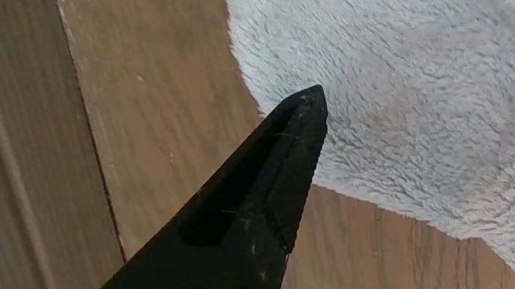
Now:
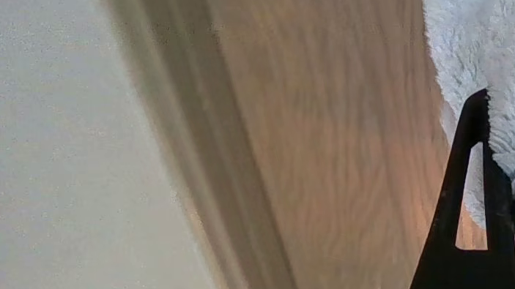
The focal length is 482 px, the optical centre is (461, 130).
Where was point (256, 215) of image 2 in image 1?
out of view
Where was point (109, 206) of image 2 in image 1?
out of view
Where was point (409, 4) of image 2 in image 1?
[434, 278]
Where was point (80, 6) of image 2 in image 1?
out of view
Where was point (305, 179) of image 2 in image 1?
out of view
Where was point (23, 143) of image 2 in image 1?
out of view
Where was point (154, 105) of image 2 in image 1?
out of view
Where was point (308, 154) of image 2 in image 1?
out of view
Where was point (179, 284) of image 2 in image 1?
out of view
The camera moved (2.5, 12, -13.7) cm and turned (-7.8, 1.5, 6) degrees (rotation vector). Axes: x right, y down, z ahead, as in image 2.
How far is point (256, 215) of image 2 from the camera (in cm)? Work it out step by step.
Match in image 1: out of view, so can't triangulate
Depth by eye: about 41.6 cm
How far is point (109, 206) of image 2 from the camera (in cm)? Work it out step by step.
Match in image 1: out of view, so can't triangulate
Depth by eye: about 28.8 cm
